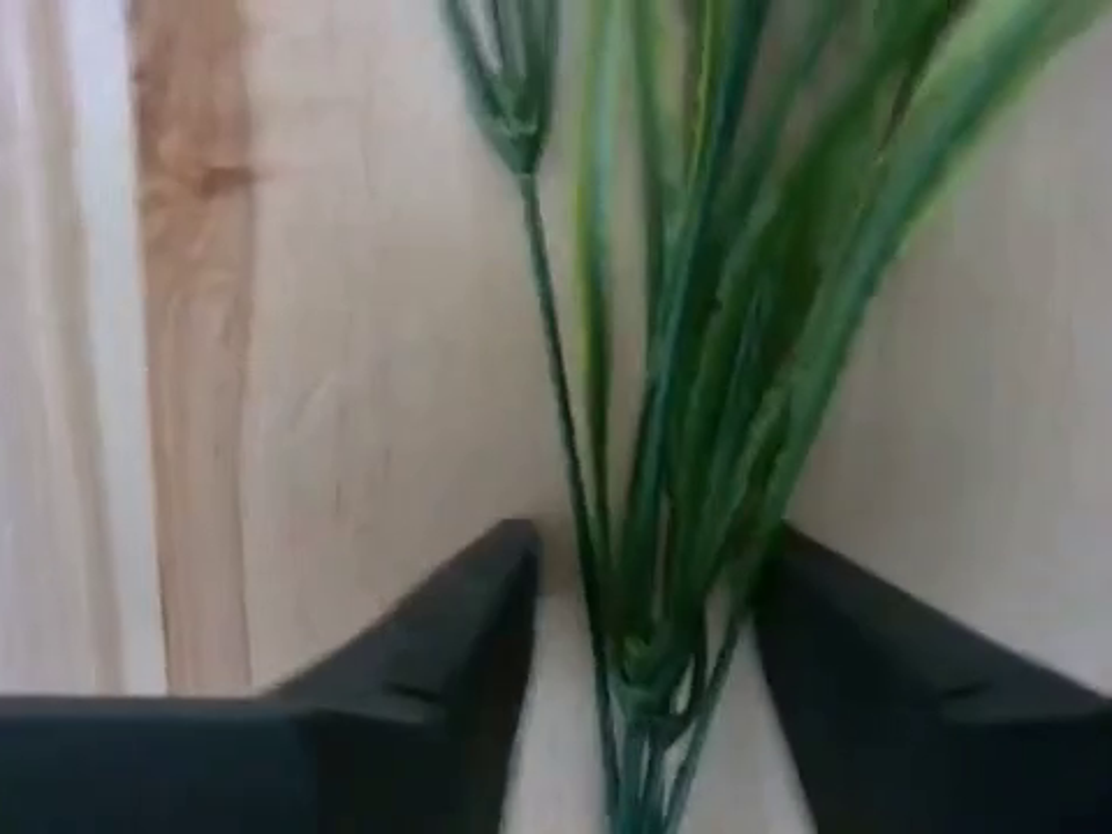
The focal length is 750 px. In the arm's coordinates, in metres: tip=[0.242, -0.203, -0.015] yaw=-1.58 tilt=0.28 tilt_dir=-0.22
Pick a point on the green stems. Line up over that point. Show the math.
Green stems: pixel (645, 533)
Spot straight below the gripper: (651, 554)
Offset right in the picture ≈ -0.002 m
Offset up in the picture ≈ 0.004 m
Picture right, in the arm's axes = (cos(yaw), sin(yaw)) = (cos(-1.58), sin(-1.58)) = (-0.009, -1.000)
Picture up, in the arm's axes = (-sin(yaw), cos(yaw)) = (1.000, -0.009)
Move = offset right · picture right + offset up · picture up = -0.002 · (-0.009, -1.000) + 0.004 · (1.000, -0.009) = (0.004, 0.002) m
New position = tip + move = (0.242, -0.203) + (0.004, 0.002) = (0.246, -0.201) m
Distance to move = √(0.004² + 0.002²) = 0.004 m
Lined up already (within 0.02 m)? 0.004 < 0.02, so yes
